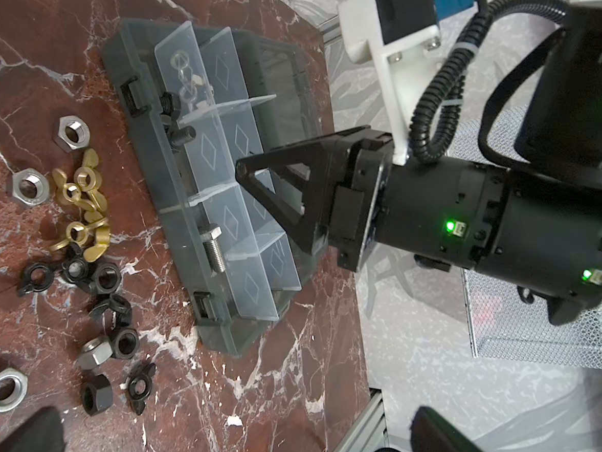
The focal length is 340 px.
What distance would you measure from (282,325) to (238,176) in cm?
29.2

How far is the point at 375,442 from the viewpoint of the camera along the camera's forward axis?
710 mm

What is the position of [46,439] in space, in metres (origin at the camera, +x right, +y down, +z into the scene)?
(-0.063, 0.049, 0.075)

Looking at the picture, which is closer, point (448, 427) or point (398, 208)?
point (448, 427)

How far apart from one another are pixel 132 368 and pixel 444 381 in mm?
628

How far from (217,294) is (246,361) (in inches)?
5.35

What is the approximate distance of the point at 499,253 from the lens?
0.645ft

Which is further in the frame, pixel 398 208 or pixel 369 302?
pixel 369 302

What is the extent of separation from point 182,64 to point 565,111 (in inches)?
11.44

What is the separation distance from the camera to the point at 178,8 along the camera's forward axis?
0.376 m

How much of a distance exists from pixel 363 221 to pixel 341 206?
0.046 ft

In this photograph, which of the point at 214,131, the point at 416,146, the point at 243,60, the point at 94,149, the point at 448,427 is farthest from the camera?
the point at 243,60

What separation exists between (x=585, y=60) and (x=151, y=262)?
12.06 inches

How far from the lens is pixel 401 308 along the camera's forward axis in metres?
0.748

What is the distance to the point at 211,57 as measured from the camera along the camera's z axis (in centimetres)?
37.8

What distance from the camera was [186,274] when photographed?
0.321 m

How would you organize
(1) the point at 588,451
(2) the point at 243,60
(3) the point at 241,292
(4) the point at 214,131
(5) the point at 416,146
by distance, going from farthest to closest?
(1) the point at 588,451 → (2) the point at 243,60 → (3) the point at 241,292 → (4) the point at 214,131 → (5) the point at 416,146

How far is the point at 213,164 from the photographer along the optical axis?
1.129ft

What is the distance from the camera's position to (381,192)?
0.205 metres

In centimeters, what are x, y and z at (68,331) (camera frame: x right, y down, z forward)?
(-17.6, 7.5, 23.4)

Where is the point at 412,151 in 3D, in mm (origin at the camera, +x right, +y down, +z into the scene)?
(57, -37, 200)

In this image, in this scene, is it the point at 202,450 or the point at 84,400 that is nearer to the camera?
the point at 84,400

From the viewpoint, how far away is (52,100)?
242mm
